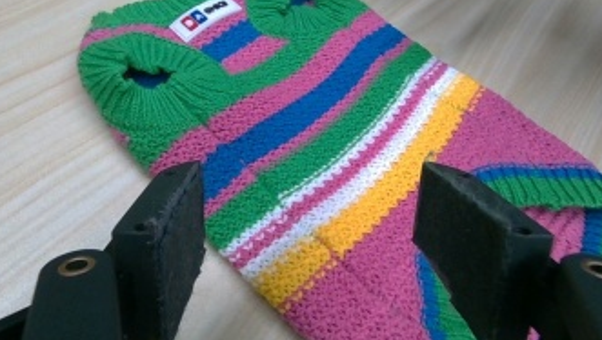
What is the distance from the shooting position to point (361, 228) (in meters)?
0.165

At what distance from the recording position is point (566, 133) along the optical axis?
23.1cm

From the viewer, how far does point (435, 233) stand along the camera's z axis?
0.095 meters

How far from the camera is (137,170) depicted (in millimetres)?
166

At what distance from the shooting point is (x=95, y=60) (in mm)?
167

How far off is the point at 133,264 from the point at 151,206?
0.012 meters

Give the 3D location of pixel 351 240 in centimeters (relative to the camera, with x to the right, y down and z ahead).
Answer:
(2.0, 2.9, 16.1)

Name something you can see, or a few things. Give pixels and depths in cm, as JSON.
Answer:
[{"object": "sweater", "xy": [319, 119], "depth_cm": 19.0}]

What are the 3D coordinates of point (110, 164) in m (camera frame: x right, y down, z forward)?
(-0.082, -0.002, 0.164)

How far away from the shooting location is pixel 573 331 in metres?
0.060

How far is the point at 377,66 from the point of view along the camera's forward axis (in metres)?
0.211

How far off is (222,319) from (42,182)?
3.61 inches

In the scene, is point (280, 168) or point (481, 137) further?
point (481, 137)

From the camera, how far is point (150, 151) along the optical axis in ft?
0.527

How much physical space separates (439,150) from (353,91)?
1.99 inches

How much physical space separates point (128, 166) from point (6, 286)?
0.062m

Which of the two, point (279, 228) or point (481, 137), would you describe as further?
point (481, 137)

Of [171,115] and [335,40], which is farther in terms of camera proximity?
[335,40]
